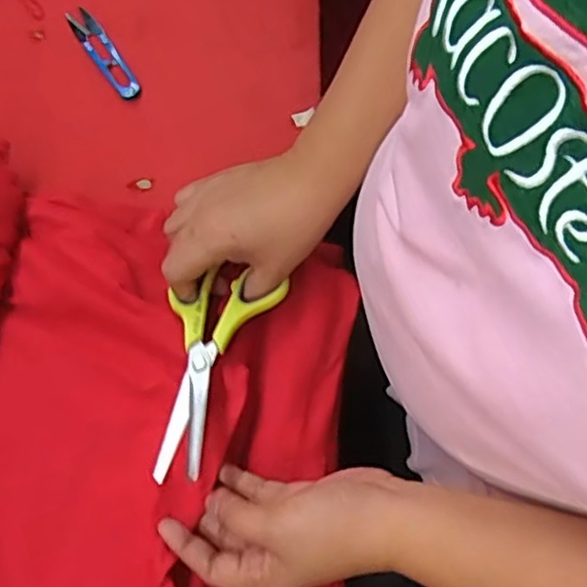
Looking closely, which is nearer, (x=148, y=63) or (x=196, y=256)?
(x=196, y=256)

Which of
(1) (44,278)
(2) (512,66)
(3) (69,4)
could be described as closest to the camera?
(2) (512,66)

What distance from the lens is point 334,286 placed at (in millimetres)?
527

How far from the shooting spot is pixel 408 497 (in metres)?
0.401

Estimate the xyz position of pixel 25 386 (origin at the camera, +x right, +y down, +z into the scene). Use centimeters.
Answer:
(-20.2, 6.9, 49.1)

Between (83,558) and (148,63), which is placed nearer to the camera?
(83,558)

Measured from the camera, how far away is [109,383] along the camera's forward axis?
489mm

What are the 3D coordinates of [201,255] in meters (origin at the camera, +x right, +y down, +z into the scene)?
(-0.066, -0.028, 0.459)

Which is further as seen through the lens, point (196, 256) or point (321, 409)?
point (321, 409)

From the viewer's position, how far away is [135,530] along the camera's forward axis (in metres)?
0.470

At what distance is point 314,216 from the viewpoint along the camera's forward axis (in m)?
0.460

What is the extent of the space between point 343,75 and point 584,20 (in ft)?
0.863

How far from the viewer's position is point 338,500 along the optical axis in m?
0.404

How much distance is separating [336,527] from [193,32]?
1.509ft

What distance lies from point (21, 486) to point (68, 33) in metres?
0.392

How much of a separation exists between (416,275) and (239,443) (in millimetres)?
218

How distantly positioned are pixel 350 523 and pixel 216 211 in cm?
22.0

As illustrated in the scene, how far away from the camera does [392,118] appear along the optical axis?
0.443 m

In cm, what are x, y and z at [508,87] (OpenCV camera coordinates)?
(7.7, -7.5, 24.1)

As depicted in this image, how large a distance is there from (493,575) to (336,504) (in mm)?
94

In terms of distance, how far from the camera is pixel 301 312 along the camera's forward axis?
1.712ft

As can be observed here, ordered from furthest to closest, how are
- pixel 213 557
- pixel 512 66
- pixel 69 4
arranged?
pixel 69 4
pixel 213 557
pixel 512 66

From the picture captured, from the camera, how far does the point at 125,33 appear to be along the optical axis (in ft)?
1.977
